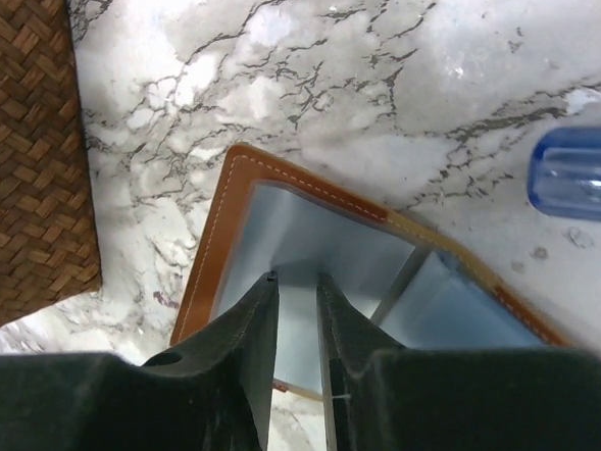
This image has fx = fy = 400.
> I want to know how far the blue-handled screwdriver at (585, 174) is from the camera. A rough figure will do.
4 inches
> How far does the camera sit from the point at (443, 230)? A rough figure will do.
5 inches
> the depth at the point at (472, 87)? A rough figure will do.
5 inches
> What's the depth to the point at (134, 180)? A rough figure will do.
9 inches
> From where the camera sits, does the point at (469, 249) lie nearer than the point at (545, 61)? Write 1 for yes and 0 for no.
0
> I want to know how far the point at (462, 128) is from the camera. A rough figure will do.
5 inches
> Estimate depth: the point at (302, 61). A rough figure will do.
6 inches
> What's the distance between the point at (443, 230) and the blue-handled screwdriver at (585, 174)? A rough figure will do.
2 inches
